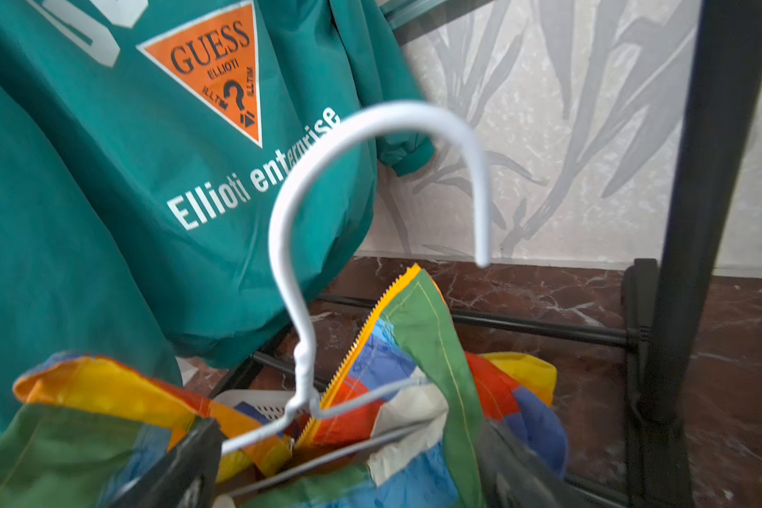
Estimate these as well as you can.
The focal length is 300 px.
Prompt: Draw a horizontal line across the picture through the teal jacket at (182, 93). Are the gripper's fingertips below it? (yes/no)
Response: Yes.

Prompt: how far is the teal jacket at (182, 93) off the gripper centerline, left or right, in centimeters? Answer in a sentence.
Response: Lining my fingers up with the teal jacket at (182, 93) takes a sideways move of 13.3 centimeters to the left.

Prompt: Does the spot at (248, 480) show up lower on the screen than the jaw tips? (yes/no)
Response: Yes.

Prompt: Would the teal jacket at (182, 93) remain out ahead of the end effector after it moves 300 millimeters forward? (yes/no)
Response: no

